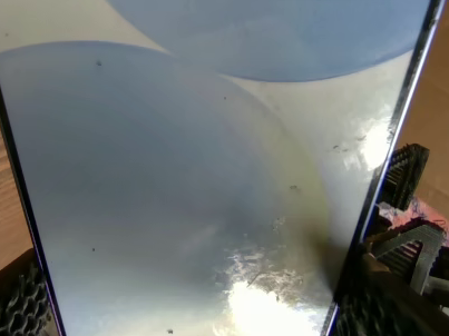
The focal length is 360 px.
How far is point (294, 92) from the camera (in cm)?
6.5
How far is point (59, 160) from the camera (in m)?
0.07
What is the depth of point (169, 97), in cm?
6.7
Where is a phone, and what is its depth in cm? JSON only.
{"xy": [203, 63], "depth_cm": 6.3}
